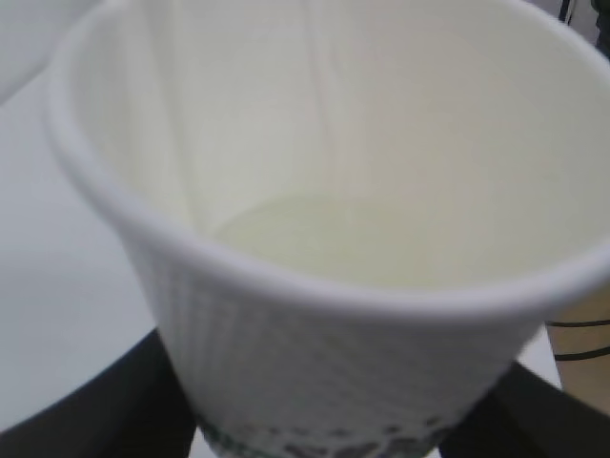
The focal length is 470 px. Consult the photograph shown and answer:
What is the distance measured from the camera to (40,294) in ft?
1.15

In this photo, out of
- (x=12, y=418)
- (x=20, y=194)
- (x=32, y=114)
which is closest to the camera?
(x=12, y=418)

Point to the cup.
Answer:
[333, 364]

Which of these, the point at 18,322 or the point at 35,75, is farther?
the point at 35,75

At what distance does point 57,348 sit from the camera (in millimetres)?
314

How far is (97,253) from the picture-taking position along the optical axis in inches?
14.93

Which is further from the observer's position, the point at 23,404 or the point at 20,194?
the point at 20,194

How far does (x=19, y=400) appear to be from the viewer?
0.944 ft

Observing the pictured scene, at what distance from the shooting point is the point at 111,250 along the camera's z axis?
1.248ft

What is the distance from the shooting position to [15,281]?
360 mm

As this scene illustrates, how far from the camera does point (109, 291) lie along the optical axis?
34.9 centimetres

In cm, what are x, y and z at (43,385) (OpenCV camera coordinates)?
(-16.3, 10.7, 29.4)

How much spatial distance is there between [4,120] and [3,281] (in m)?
0.27

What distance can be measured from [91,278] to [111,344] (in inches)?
2.69

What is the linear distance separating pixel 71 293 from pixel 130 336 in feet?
0.22

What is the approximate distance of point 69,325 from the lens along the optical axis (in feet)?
1.07

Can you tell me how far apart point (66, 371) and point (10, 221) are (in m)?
0.18

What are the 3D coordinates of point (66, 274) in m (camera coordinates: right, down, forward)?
(-0.184, 0.047, 0.364)
